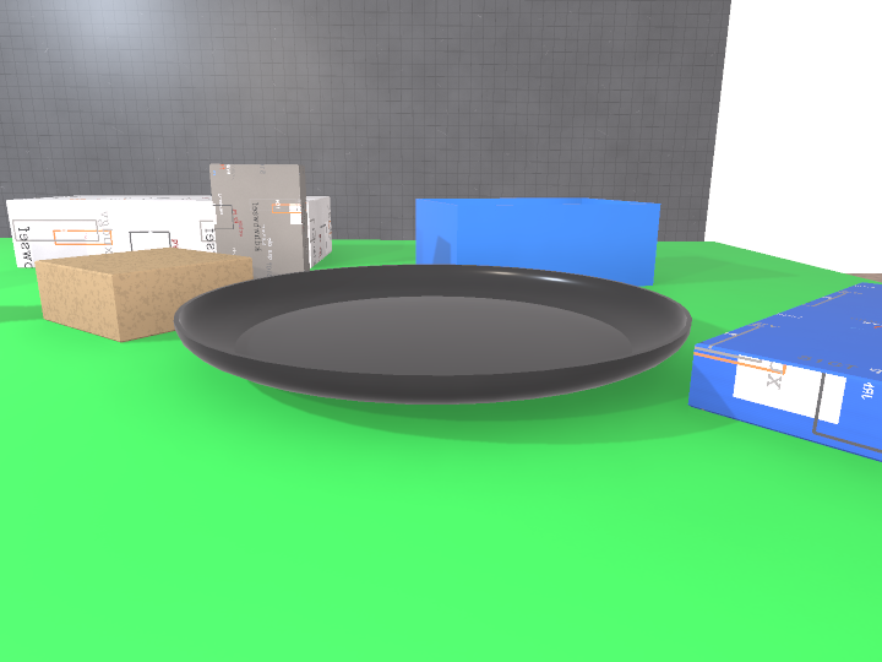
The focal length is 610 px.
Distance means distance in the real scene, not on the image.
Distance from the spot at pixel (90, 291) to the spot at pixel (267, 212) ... 4.2 inches
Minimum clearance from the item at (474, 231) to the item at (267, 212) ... 3.5 inches
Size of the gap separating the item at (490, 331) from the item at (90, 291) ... 0.4 inches
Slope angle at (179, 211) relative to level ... 90°
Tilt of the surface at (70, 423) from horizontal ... 0°
